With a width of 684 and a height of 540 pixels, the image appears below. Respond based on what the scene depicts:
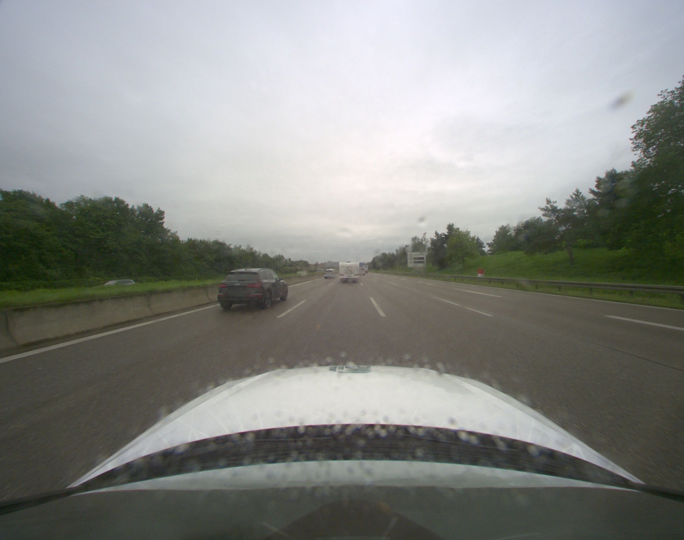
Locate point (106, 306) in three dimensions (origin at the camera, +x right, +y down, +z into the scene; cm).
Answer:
(-680, 106, 725)

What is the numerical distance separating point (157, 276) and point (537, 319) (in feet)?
193

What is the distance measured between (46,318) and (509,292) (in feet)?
66.9

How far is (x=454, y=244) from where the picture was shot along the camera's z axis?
177 feet

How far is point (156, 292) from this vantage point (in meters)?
9.35

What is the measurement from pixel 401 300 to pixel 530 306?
5.24 meters

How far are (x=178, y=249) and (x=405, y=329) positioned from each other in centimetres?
6975

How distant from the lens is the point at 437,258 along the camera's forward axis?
70.5 meters

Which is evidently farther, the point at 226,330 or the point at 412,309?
the point at 412,309

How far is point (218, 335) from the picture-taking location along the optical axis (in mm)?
6093

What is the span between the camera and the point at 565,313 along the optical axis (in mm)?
8617

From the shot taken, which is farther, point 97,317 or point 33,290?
point 33,290

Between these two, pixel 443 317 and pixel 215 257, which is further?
pixel 215 257

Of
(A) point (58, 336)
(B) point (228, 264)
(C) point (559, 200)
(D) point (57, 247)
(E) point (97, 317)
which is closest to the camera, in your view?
(A) point (58, 336)

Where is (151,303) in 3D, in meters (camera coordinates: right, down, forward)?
(-6.81, 1.21, 8.92)

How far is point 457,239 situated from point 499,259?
28.5 feet

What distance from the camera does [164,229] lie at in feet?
166

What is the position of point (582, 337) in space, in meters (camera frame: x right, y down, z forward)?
(5.10, 1.47, 5.53)

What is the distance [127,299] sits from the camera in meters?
7.96

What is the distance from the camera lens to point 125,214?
150 feet

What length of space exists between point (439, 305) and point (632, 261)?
80.2 feet

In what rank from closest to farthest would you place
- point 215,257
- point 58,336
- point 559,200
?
1. point 58,336
2. point 559,200
3. point 215,257

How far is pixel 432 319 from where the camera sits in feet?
25.0
